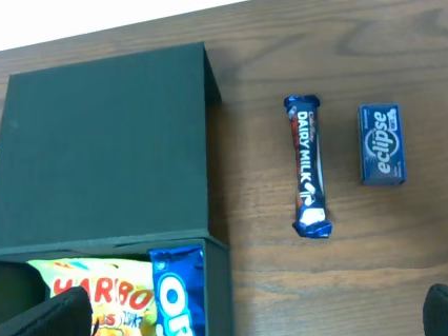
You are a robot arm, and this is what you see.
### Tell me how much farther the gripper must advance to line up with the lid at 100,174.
0.194 m

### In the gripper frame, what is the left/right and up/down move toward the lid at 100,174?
left 0.130 m; down 0.038 m

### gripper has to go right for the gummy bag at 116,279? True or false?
false

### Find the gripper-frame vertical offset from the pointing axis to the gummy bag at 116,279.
down 0.134 m

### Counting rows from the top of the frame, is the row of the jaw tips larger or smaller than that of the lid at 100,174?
larger

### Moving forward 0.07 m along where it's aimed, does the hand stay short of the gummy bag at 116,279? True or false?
true

